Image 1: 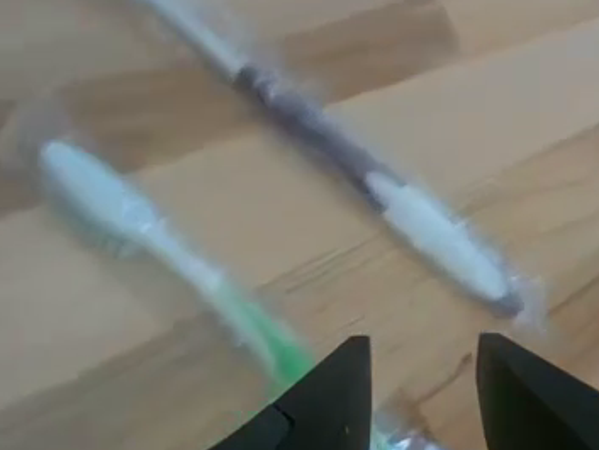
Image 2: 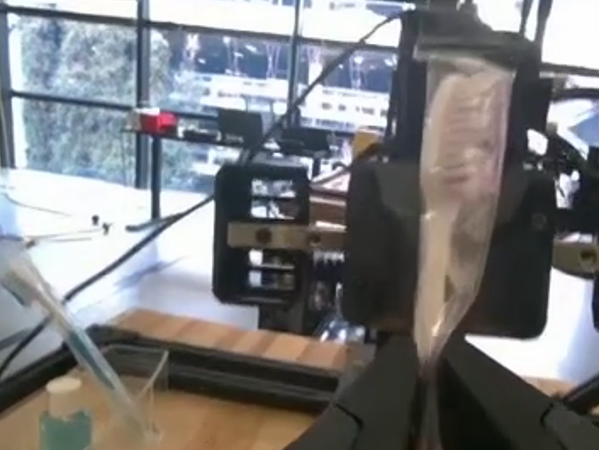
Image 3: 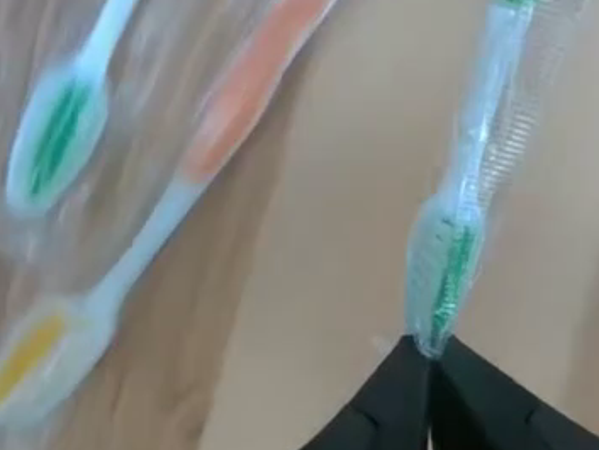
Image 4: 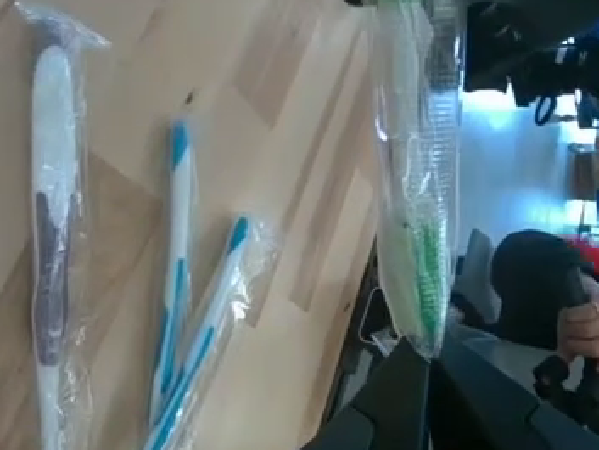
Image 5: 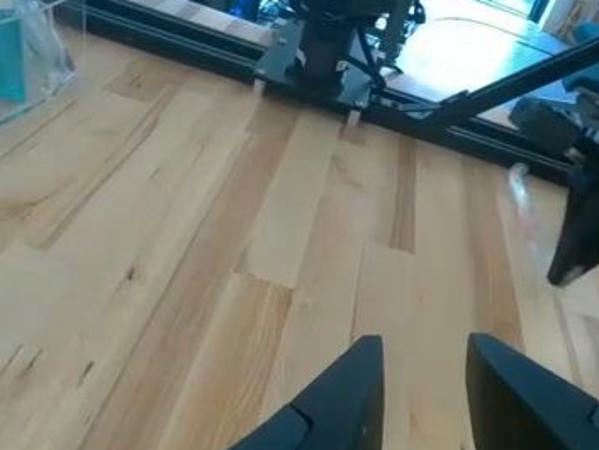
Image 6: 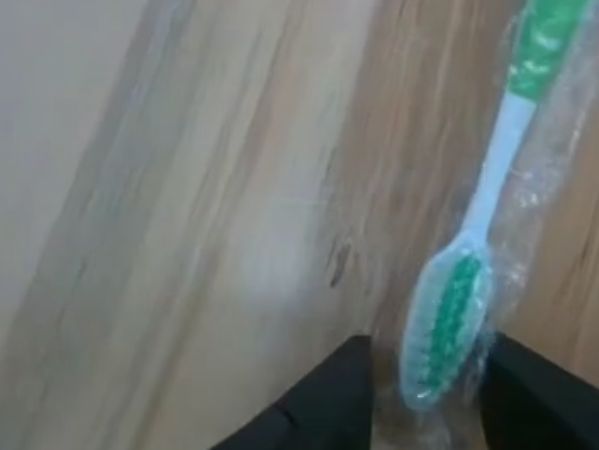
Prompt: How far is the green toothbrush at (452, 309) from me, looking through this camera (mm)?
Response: 89 millimetres

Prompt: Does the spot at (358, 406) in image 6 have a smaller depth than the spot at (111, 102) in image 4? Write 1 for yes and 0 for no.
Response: 1

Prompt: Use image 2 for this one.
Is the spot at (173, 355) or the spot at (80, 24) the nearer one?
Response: the spot at (173, 355)

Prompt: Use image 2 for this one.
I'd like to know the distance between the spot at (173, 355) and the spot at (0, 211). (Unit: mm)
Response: 4093 millimetres

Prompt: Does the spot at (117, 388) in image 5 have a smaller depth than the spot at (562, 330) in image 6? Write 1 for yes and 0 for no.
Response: 0

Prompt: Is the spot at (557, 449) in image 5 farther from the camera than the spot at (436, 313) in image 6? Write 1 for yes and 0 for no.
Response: 0

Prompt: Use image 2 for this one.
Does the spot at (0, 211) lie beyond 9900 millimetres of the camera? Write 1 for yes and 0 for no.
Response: 0

